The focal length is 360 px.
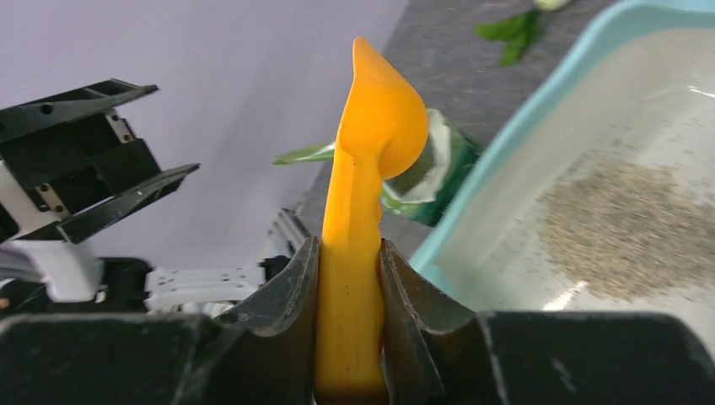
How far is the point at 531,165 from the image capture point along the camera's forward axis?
474 mm

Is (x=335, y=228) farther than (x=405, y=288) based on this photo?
Yes

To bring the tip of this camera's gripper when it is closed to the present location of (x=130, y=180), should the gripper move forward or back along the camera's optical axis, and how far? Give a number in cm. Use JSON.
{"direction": "forward", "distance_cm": 19.3}

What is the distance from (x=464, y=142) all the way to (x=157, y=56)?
2.048 ft

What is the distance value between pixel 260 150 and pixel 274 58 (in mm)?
221

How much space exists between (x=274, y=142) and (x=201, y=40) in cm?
27.6

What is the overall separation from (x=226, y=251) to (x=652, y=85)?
3.085 ft

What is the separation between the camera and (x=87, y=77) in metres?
0.670

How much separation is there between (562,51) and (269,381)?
626mm

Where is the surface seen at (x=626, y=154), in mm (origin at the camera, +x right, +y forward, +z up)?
(324, 432, 58)

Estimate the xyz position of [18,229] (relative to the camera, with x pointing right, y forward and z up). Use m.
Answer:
(-0.277, 0.295, -0.021)

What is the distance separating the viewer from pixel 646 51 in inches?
14.59

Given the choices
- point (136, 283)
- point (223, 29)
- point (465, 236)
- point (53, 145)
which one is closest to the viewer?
point (53, 145)

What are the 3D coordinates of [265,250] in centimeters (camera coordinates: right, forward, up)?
(-25.4, 101.5, -13.1)

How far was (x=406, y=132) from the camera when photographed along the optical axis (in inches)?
7.18

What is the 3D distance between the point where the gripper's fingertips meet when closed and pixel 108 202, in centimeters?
27.2

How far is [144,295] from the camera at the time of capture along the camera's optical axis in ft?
1.943

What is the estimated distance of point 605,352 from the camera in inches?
1.26

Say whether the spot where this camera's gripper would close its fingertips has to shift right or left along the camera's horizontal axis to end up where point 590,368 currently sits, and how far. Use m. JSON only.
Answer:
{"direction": "right", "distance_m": 0.022}

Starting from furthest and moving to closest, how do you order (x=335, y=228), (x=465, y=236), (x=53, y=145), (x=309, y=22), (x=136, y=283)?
(x=309, y=22) > (x=136, y=283) > (x=465, y=236) > (x=53, y=145) > (x=335, y=228)

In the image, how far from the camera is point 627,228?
0.401 meters

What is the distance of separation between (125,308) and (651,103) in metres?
0.792

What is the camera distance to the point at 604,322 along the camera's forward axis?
34 mm

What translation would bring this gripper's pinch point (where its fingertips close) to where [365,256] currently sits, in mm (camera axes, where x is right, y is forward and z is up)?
(5, -21, -1)

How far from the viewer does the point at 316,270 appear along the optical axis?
11.2 cm

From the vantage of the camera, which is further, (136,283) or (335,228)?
(136,283)

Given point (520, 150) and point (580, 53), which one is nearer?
point (580, 53)
